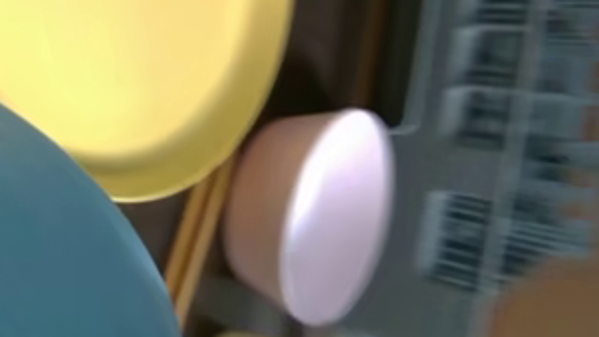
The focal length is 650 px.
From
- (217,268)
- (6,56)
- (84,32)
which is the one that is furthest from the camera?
(217,268)

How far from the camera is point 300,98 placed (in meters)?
0.395

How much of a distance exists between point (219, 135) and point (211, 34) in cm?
4.9

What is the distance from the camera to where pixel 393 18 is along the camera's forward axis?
47.3 cm

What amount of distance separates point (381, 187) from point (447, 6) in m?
0.136

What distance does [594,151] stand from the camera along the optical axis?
0.918m

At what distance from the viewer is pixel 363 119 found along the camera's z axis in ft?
1.195

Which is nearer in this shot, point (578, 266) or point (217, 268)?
point (217, 268)

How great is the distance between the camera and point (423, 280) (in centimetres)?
46.7

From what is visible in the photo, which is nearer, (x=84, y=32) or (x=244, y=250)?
(x=84, y=32)

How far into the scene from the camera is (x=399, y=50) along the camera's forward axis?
47.0 centimetres

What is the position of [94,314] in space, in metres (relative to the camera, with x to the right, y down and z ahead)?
(-0.022, 0.016, 0.068)

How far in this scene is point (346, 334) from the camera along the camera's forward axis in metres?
0.496

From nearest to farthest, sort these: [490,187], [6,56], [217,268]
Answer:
[6,56]
[217,268]
[490,187]

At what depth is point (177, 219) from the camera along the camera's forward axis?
312 millimetres

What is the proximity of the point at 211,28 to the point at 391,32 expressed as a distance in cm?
20.1

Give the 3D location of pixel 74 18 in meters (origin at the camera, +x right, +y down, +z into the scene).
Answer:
(-0.085, -0.057, 0.233)

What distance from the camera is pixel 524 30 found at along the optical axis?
1.422 ft

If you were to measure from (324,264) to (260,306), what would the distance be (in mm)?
46

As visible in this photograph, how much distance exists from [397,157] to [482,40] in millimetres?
93

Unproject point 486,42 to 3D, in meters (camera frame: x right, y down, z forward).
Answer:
(0.117, -0.081, 0.444)

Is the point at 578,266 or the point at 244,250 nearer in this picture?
the point at 244,250

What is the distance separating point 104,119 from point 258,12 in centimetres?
10.3
